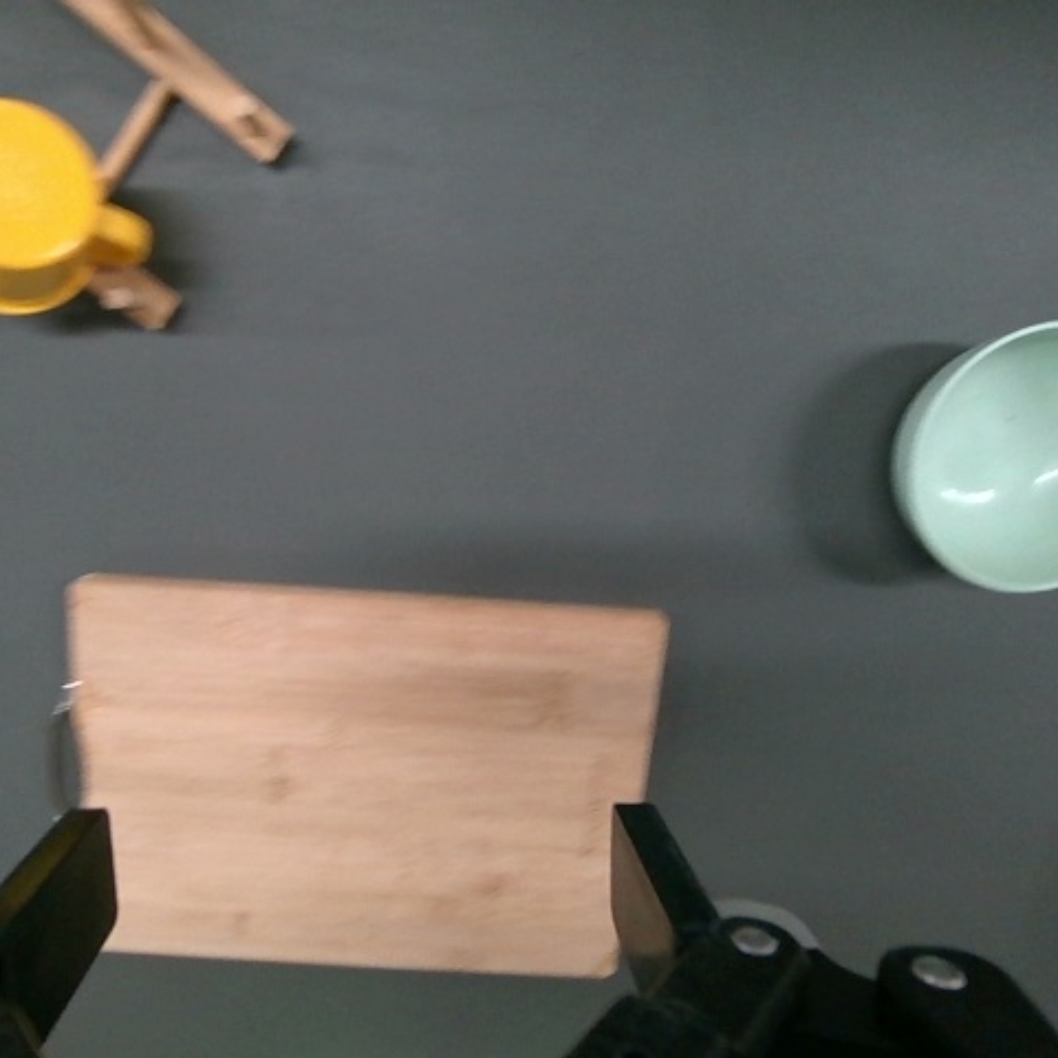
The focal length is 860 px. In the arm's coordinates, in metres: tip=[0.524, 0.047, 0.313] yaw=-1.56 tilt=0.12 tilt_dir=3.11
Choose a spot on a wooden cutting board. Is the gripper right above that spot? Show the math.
Wooden cutting board: at (340, 776)
Going straight down, the gripper lands at: (402, 530)
Gap right in the image ≈ -0.041 m
Gap up in the image ≈ -0.146 m
Image right, in the arm's axes = (cos(yaw), sin(yaw)) = (cos(-1.56), sin(-1.56)) = (0.011, -1.000)
Image up, in the arm's axes = (-sin(yaw), cos(yaw)) = (1.000, 0.011)
Move = gap right * image right + gap up * image up = -0.041 * (0.011, -1.000) + (-0.146) * (1.000, 0.011) = (-0.146, 0.039) m
Target = tip + move = (0.524, 0.047) + (-0.146, 0.039) = (0.378, 0.086) m
Distance to move = sqrt((-0.146)^2 + 0.039^2) = 0.151 m
Lined up (within 0.02 m)? 0.151 >= 0.02, so no
